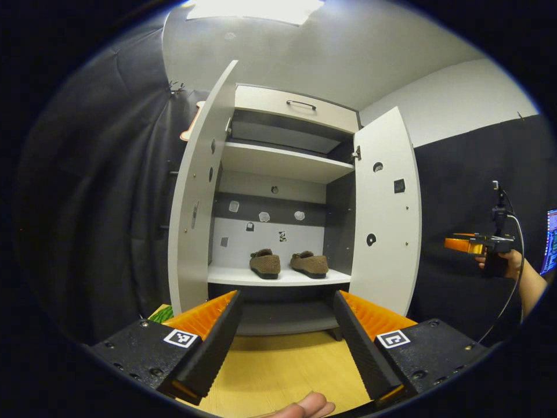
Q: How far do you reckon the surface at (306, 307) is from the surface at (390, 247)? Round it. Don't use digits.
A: Forty-five centimetres.
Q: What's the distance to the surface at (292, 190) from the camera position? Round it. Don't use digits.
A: Eighty centimetres.
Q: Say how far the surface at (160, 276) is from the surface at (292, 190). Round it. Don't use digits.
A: Seventy-six centimetres.
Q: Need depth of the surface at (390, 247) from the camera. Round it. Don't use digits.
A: Forty centimetres.
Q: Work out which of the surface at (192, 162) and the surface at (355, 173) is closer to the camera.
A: The surface at (192, 162).
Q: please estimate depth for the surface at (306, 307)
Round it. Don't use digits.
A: Sixty-four centimetres.
